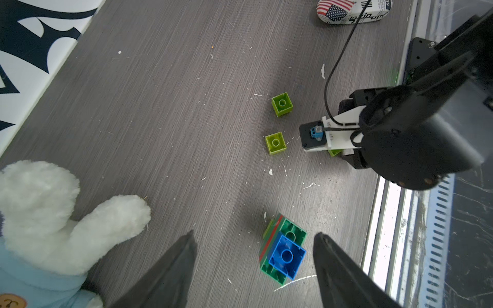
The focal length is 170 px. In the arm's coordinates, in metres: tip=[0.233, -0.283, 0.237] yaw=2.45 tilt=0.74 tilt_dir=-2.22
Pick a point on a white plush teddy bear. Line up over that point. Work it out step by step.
White plush teddy bear: pixel (52, 247)
Going straight down, the gripper lands at: (255, 213)
Gap right in the picture: about -0.289 m
Gap up in the picture: about -0.038 m
Picture right, in the arm's axes = (cos(yaw), sin(yaw)) = (cos(2.45), sin(2.45)) = (-0.770, 0.638)
Picture up, in the arm's axes = (-sin(yaw), cos(yaw)) = (-0.638, -0.770)
Move = gap right * picture right + gap up * picture up = -0.289 * (-0.770, 0.638) + (-0.038) * (-0.638, -0.770) = (0.247, -0.155) m
New position = tip + move = (0.233, -0.283) + (0.247, -0.155) = (0.480, -0.438) m
Length of the move = sqrt(0.247^2 + (-0.155)^2) = 0.292 m
Lined up before the move (within 0.02 m)? 0.292 >= 0.02, so no
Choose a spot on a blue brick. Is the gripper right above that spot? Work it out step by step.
Blue brick: pixel (286, 253)
Going straight down, the gripper lands at: (255, 213)
Gap right in the picture: about 0.036 m
Gap up in the picture: about -0.034 m
Picture right, in the arm's axes = (cos(yaw), sin(yaw)) = (cos(2.45), sin(2.45)) = (-0.770, 0.638)
Picture up, in the arm's axes = (-sin(yaw), cos(yaw)) = (-0.638, -0.770)
Move = gap right * picture right + gap up * picture up = 0.036 * (-0.770, 0.638) + (-0.034) * (-0.638, -0.770) = (-0.006, 0.049) m
New position = tip + move = (0.233, -0.283) + (-0.006, 0.049) = (0.227, -0.234) m
Length of the move = sqrt((-0.006)^2 + 0.049^2) = 0.049 m
Lined up (within 0.02 m)? 0.049 >= 0.02, so no
